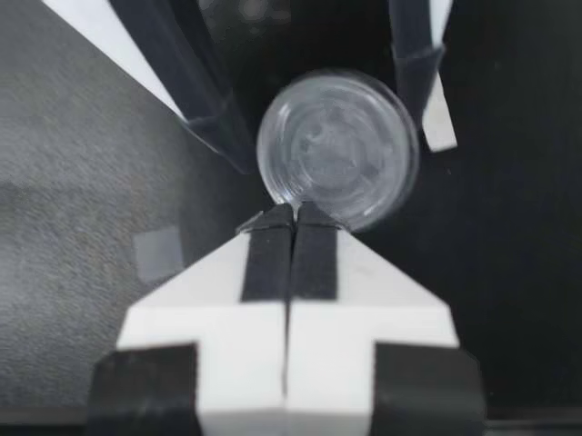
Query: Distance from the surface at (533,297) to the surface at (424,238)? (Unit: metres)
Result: 0.037 m
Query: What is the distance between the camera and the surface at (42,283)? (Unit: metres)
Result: 0.229 m
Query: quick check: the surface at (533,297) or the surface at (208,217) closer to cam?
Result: The surface at (533,297)
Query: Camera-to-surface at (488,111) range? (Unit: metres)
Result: 0.188 m
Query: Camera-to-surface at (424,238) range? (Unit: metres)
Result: 0.187 m
